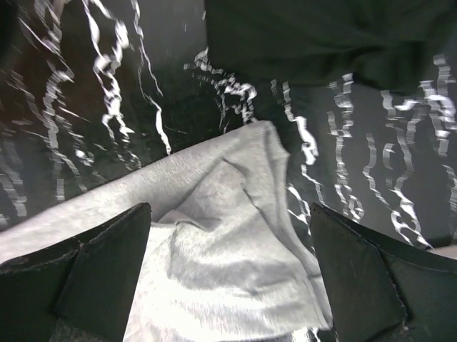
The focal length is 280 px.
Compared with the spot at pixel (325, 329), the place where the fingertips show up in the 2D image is higher.
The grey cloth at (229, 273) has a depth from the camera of 12 in.
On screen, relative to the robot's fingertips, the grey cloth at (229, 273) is lower.
